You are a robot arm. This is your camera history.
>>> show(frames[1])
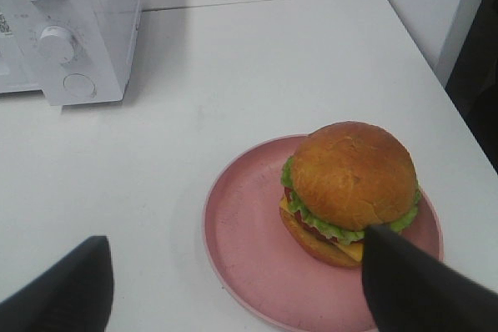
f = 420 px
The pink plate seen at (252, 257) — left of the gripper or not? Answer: No.
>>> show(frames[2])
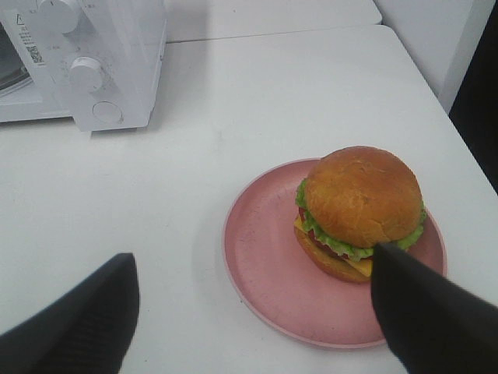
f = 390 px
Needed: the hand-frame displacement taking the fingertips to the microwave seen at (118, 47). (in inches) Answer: 5.7 in to the left, then 2.1 in up, then 14.5 in forward.
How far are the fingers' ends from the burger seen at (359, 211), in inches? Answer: Roughly 8.7 in.
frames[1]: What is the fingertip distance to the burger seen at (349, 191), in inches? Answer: Roughly 8.7 in.
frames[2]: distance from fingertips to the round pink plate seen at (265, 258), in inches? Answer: Roughly 11.0 in.
